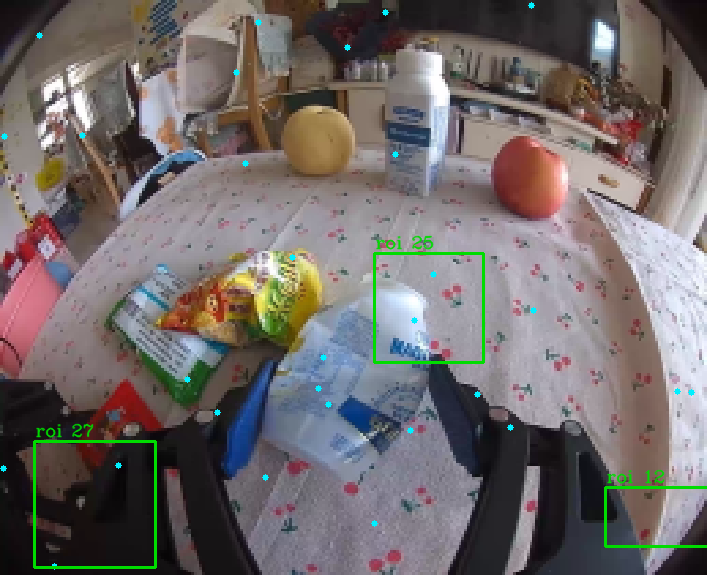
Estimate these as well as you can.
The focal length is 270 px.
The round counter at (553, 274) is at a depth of 16.5 cm.
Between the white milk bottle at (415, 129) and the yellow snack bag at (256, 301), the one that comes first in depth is the yellow snack bag.
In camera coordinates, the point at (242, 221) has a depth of 23.7 cm.
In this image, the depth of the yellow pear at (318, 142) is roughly 24.0 cm.
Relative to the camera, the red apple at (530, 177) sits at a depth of 18.1 cm.
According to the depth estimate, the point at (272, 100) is 115.3 cm from the camera.
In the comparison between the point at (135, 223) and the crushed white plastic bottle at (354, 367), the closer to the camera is the crushed white plastic bottle at (354, 367).
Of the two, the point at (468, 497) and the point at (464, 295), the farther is the point at (464, 295).
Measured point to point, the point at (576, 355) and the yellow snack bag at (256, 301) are 18.6 cm apart.
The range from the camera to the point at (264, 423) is 9.2 cm.
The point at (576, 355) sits 12.2 cm from the camera.
